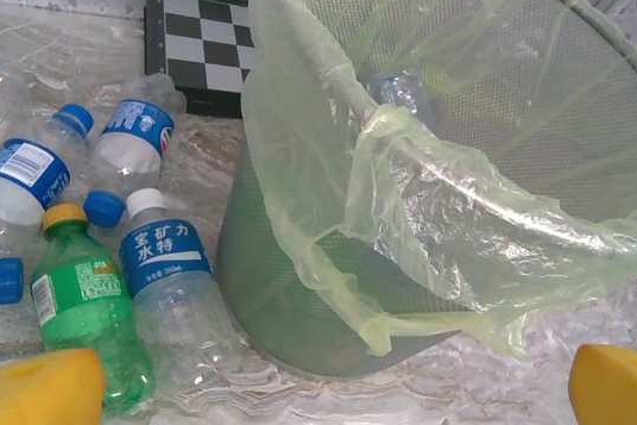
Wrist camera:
Operator: Quick one: is the yellow cap at (63,216) right or left of the gripper in the frame?
Robot: left
Operator: Would the loose blue cap at (1,281) be too far away for the gripper fingertips to reach if they can move at most 0.57 metres in a straight line?
Robot: no
Operator: On the screen, to get to the yellow cap at (63,216), which vertical direction does the loose blue cap at (1,281) need to take?
Robot: up
